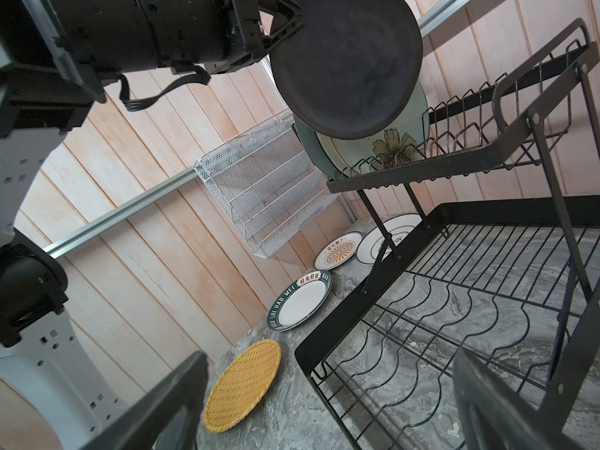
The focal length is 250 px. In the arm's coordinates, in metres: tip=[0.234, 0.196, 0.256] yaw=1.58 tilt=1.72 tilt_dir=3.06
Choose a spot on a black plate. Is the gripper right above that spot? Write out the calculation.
Black plate: pixel (348, 66)
Where the gripper would land: below the image
Offset right in the image ≈ 0.102 m
Offset up in the image ≈ 0.251 m
Image right, in the arm's axes = (cos(yaw), sin(yaw)) = (cos(1.58), sin(1.58)) = (-0.009, 1.000)
Image up, in the arm's axes = (-sin(yaw), cos(yaw)) = (-1.000, -0.009)
Move = offset right * image right + offset up * image up = 0.102 * (-0.009, 1.000) + 0.251 * (-1.000, -0.009) = (-0.252, 0.100) m
Goal = tip + move = (0.234, 0.196) + (-0.252, 0.100) = (-0.018, 0.296) m
Distance to move = sqrt((-0.252)^2 + 0.100^2) = 0.271 m
Lined up (within 0.02 m)? 0.271 >= 0.02, so no
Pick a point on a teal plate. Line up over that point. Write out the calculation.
Teal plate: pixel (310, 144)
Where the gripper would land: below the image
Offset right in the image ≈ 0.018 m
Offset up in the image ≈ 0.297 m
Image right, in the arm's axes = (cos(yaw), sin(yaw)) = (cos(1.58), sin(1.58)) = (-0.009, 1.000)
Image up, in the arm's axes = (-sin(yaw), cos(yaw)) = (-1.000, -0.009)
Move = offset right * image right + offset up * image up = 0.018 * (-0.009, 1.000) + 0.297 * (-1.000, -0.009) = (-0.297, 0.015) m
Goal = tip + move = (0.234, 0.196) + (-0.297, 0.015) = (-0.063, 0.211) m
Distance to move = sqrt((-0.297)^2 + 0.015^2) = 0.297 m
Lined up to begin with (within 0.02 m)? 0.297 >= 0.02, so no
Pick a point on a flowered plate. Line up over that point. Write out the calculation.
Flowered plate: pixel (395, 146)
Where the gripper would land: below the image
Offset right in the image ≈ 0.130 m
Offset up in the image ≈ 0.334 m
Image right, in the arm's axes = (cos(yaw), sin(yaw)) = (cos(1.58), sin(1.58)) = (-0.009, 1.000)
Image up, in the arm's axes = (-sin(yaw), cos(yaw)) = (-1.000, -0.009)
Move = offset right * image right + offset up * image up = 0.130 * (-0.009, 1.000) + 0.334 * (-1.000, -0.009) = (-0.335, 0.127) m
Goal = tip + move = (0.234, 0.196) + (-0.335, 0.127) = (-0.101, 0.323) m
Distance to move = sqrt((-0.335)^2 + 0.127^2) = 0.358 m
Lined up to begin with (within 0.02 m)? 0.358 >= 0.02, so no
